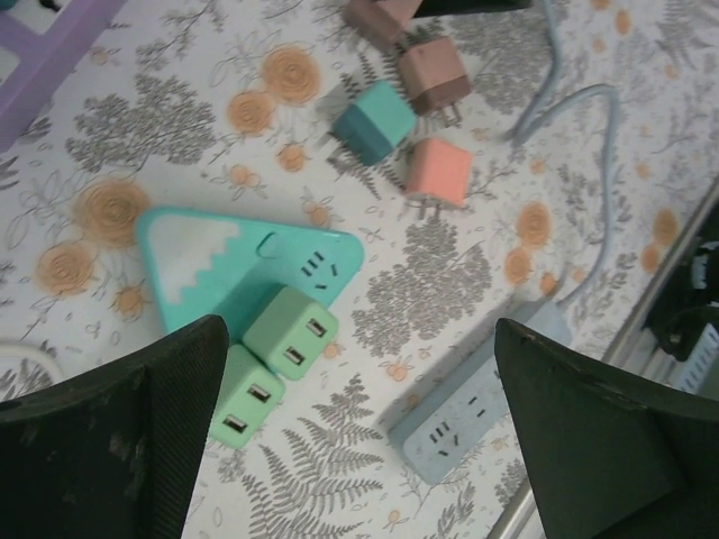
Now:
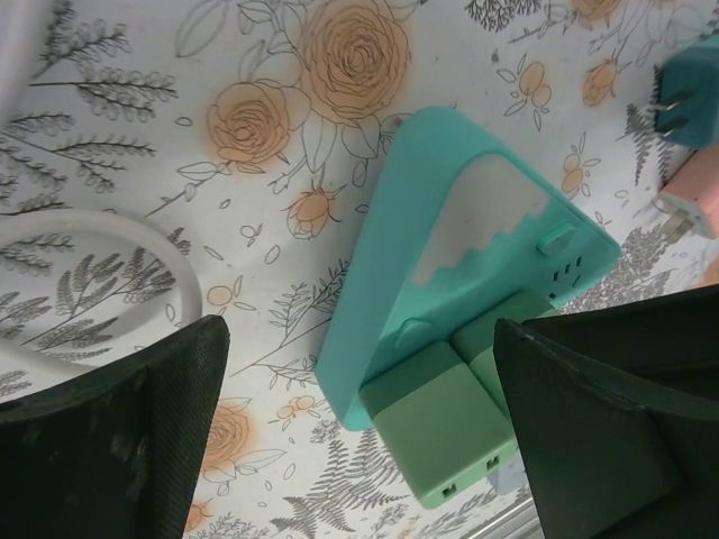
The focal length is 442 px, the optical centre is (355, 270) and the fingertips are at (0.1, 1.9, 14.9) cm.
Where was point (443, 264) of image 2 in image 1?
[183, 284]
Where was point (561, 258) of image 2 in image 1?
[295, 257]
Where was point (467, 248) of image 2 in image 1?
[196, 270]
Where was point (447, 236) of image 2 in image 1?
[171, 268]
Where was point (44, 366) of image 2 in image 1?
out of view
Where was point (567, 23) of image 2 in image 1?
[241, 139]
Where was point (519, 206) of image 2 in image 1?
[214, 235]
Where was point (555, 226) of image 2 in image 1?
[264, 238]
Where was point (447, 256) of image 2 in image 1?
[183, 278]
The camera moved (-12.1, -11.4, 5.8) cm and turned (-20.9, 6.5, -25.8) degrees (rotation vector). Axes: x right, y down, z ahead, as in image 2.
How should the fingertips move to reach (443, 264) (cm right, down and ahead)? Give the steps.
In image 1: (183, 284)
Lens distortion: small
With the camera's turn undone = (183, 284) rotated by (20.9, -6.5, 25.8) degrees = (156, 15)
Disparity in x = 156 − 443 = -287 px
Pixels from centre = 156 − 355 = -199 px
Depth = (focal length × move right − pixels from centre × move ahead) / disparity = (442 × (-12.1) − (-199) × 5.8) / (-287) = (-5348.2 − (-1154.2)) / (-287) = -4194 / (-287) = 14.6 cm
Right of the camera = (x − centre x) × depth / focal length = (443 − 355) × 14.6 / 442 = 2.9 cm
Down from the camera = (y − centre y) × depth / focal length = (264 − 270) × 14.6 / 442 = -0.2 cm
From the fingertips = (right, down, depth) − fingertips = (2.9, -0.2, 14.6) − (0.1, 1.9, 14.9) = (2.8, -2.1, -0.3) cm
Between the fingers? maybe
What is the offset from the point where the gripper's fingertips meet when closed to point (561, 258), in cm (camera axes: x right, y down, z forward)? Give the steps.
In image 1: (295, 257)
Lens distortion: small
With the camera's turn undone = (295, 257) rotated by (20.9, -6.5, 25.8) degrees = (288, 48)
Disparity in x = 288 − 561 = -273 px
Pixels from centre = 288 − 355 = -67 px
Depth = (focal length × move right − pixels from centre × move ahead) / disparity = (442 × (-12.1) − (-67) × 5.8) / (-273) = (-5348.2 − (-388.6)) / (-273) = -4959.6 / (-273) = 18.2 cm
Right of the camera = (x − centre x) × depth / focal length = (561 − 355) × 18.2 / 442 = 8.5 cm
Down from the camera = (y − centre y) × depth / focal length = (258 − 270) × 18.2 / 442 = -0.5 cm
From the fingertips = (right, down, depth) − fingertips = (8.5, -0.5, 18.2) − (0.1, 1.9, 14.9) = (8.4, -2.4, 3.3) cm
Between the fingers? no
